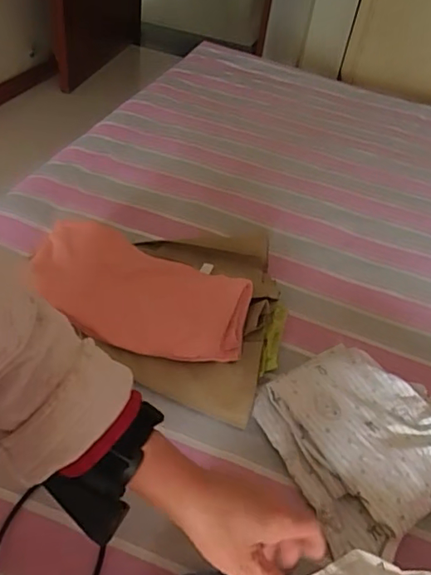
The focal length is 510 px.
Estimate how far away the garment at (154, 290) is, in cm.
67.9
